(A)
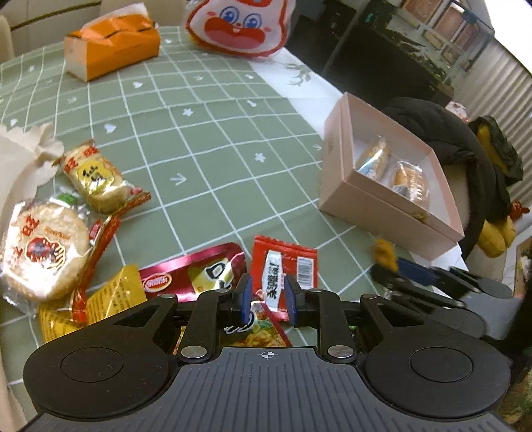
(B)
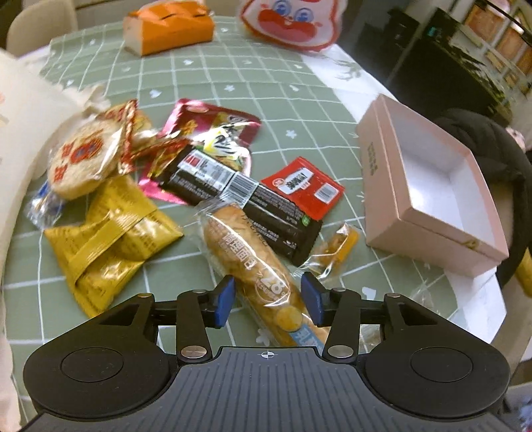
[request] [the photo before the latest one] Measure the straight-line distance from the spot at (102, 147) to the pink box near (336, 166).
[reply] It comes to 10.0 inches.
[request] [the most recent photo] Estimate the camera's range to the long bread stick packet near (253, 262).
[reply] Estimated at 5.9 inches.
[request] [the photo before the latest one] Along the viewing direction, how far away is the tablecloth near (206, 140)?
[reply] I'd say 10.6 inches.
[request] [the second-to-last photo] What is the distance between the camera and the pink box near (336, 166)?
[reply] That's 10.3 inches.
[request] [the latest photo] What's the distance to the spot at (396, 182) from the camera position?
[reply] It's 7.9 inches away.
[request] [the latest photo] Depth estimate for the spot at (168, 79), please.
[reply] Close to 11.3 inches.
